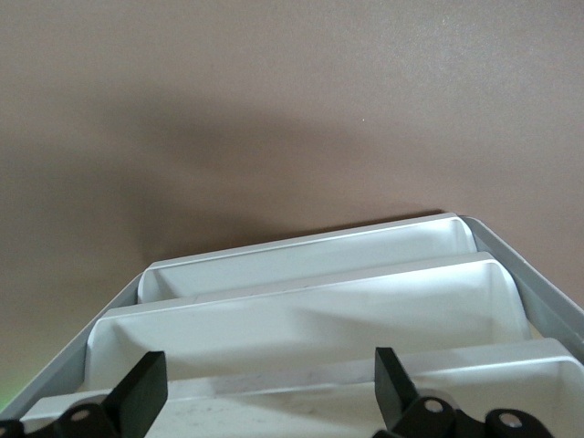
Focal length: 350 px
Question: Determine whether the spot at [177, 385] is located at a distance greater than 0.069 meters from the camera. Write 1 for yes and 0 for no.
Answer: 1

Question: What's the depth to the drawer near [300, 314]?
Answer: 21.7 centimeters.

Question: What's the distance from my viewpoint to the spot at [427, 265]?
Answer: 20.2 centimeters.

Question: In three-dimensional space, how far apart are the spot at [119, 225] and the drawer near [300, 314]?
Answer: 18.1 centimeters.

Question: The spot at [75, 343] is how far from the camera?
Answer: 22.2 centimeters.

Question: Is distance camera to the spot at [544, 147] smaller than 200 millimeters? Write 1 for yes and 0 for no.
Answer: 0

